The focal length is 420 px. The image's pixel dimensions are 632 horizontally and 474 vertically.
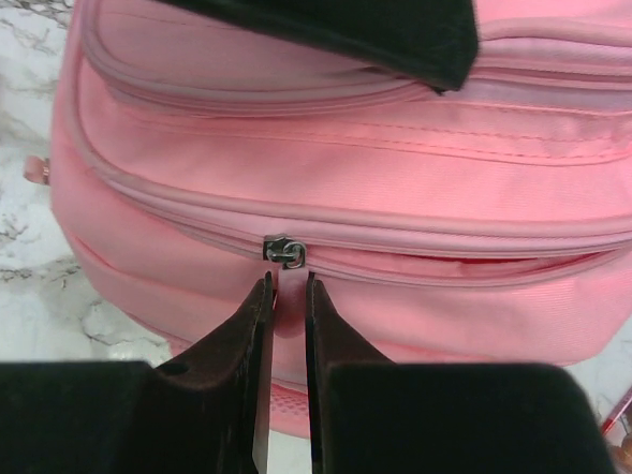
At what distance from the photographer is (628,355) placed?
0.268 metres

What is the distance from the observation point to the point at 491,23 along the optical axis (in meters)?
0.118

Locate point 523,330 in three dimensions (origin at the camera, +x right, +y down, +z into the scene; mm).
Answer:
(74, 33, 150)

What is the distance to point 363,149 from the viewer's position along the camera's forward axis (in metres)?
0.132

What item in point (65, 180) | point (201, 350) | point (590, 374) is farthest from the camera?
point (590, 374)

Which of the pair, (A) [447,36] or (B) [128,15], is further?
(B) [128,15]

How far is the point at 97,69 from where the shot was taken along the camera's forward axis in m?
0.144

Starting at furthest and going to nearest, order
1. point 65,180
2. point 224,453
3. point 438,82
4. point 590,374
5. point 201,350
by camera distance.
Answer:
point 590,374, point 65,180, point 438,82, point 201,350, point 224,453

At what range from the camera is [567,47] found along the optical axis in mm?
116

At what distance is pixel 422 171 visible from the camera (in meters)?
0.132

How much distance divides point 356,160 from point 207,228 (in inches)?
2.13

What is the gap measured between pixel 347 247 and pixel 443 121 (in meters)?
0.049

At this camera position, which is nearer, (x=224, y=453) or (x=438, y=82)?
(x=224, y=453)

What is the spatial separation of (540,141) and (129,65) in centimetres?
13.6

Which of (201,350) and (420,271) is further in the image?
(420,271)

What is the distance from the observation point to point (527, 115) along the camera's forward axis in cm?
12.9

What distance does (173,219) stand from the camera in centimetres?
14.4

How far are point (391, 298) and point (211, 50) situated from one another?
101mm

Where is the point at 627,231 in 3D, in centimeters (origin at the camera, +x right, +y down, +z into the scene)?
(9.6, -0.2, 13.0)

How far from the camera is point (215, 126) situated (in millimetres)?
141

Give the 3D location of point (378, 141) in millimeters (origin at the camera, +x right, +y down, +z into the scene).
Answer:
(19, -30, 132)

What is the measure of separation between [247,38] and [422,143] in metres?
0.063

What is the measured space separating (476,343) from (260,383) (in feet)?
0.311
